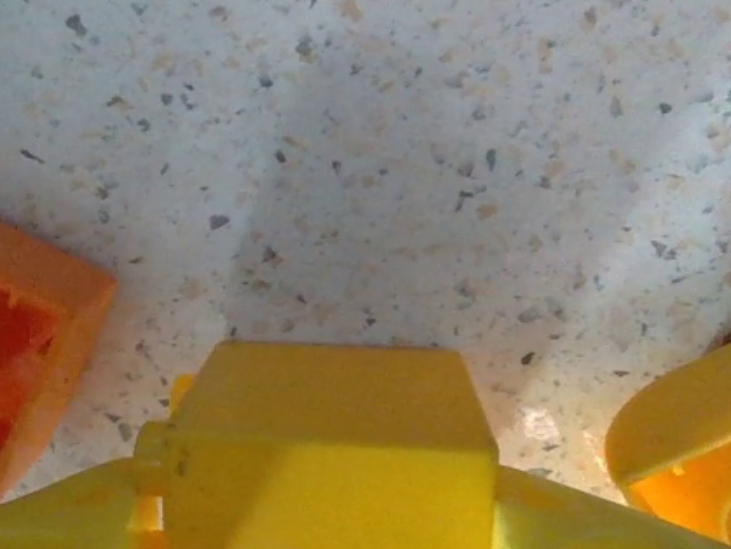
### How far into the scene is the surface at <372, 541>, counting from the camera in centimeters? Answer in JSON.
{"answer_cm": 8.1}

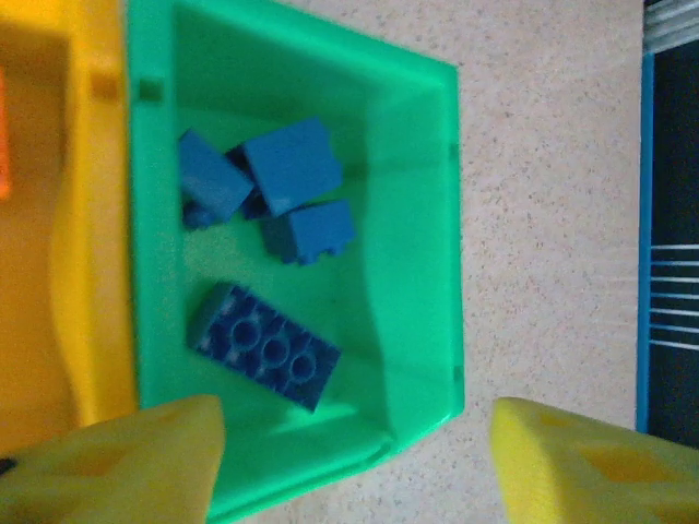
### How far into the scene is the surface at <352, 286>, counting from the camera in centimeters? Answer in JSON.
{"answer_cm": 21.2}

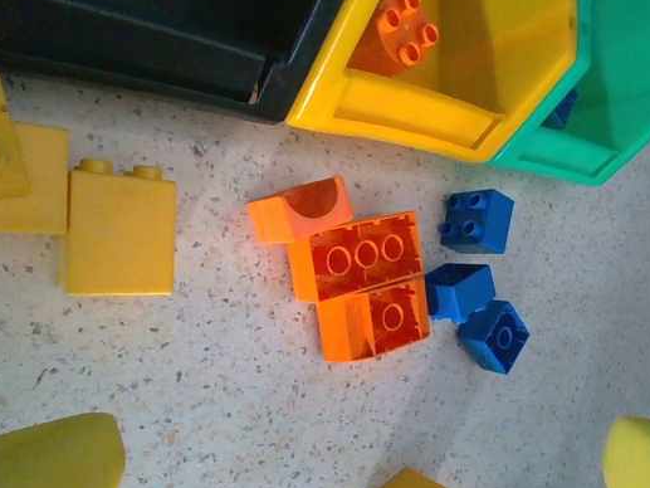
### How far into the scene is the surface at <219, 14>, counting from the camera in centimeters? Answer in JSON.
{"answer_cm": 20.6}

